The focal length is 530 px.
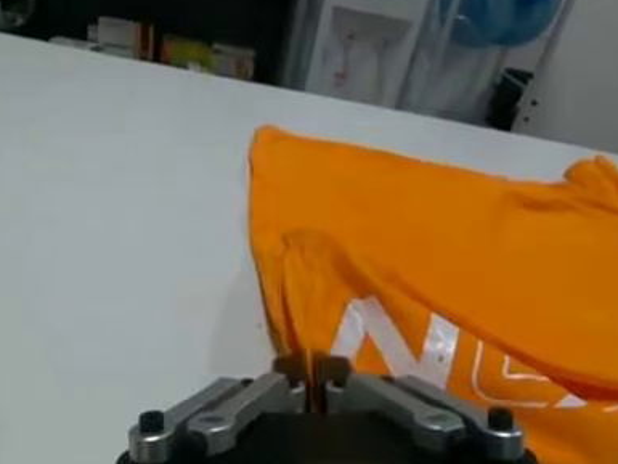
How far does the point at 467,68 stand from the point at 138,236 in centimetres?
193.9

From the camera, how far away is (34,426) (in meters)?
0.187

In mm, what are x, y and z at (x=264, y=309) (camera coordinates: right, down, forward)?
(-24, 40, 274)

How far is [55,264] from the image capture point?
0.265 m

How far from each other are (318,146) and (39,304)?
282mm

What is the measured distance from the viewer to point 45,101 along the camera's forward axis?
1.436 ft

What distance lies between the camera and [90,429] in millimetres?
191

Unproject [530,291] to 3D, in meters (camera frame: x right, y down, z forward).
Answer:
(0.144, 0.039, 0.350)

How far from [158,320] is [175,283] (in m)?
0.030

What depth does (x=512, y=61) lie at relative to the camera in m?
1.992

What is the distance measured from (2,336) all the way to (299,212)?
0.671 feet

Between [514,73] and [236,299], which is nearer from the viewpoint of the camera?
[236,299]

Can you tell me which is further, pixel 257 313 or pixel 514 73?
pixel 514 73

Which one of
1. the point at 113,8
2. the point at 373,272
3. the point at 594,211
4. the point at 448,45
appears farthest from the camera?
the point at 448,45

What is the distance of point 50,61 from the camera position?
0.521 metres

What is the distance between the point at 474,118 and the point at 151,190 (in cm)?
194.9

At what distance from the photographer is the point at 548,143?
0.665 m

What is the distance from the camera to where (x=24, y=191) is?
315 mm

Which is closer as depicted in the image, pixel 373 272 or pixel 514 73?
pixel 373 272

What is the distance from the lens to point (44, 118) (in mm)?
409

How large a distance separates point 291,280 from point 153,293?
7.5 centimetres

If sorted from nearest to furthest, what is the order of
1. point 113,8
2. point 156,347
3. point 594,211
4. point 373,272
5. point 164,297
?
point 156,347 < point 164,297 < point 373,272 < point 594,211 < point 113,8

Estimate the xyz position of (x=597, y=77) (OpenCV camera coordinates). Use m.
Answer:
(1.104, -0.589, 2.066)
